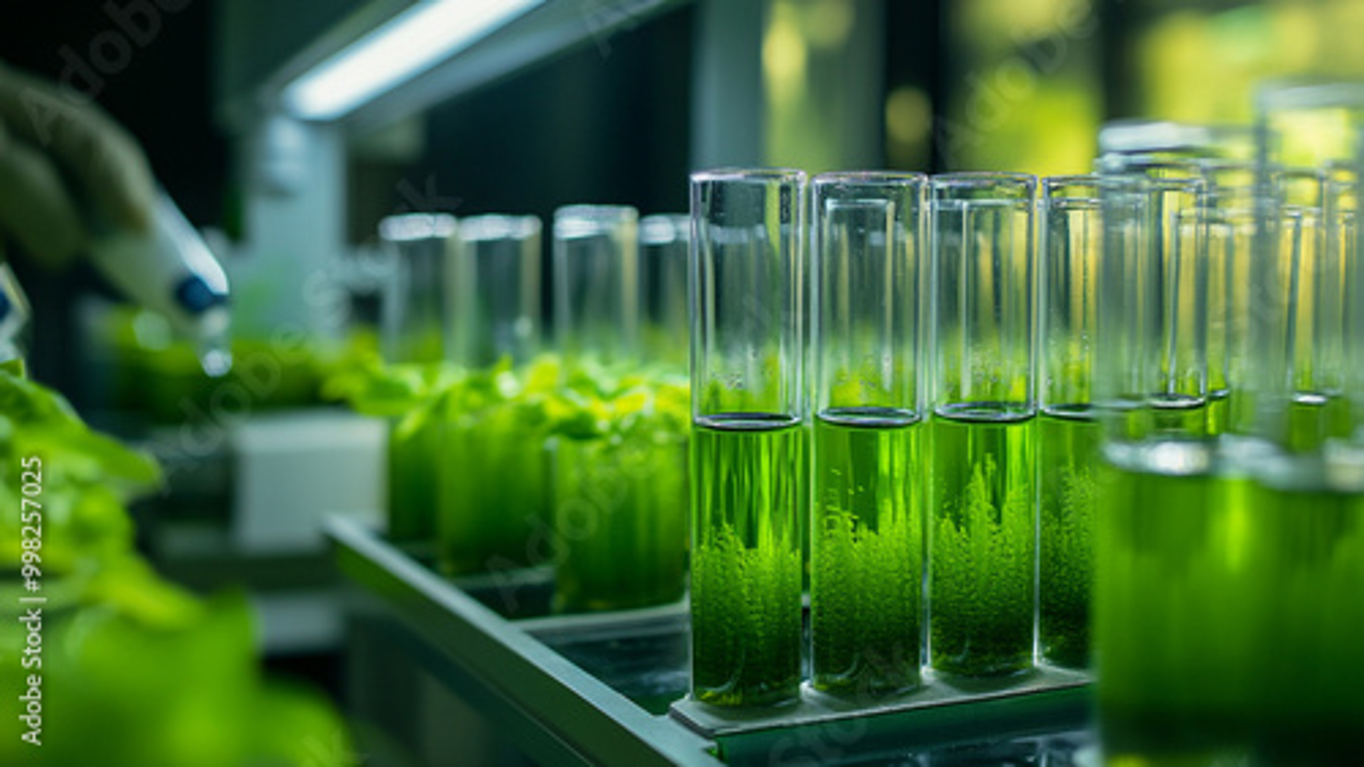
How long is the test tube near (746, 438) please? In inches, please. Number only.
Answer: 4.6
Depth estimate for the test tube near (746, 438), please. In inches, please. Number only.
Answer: 17.6
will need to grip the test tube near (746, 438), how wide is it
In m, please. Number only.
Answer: 0.023
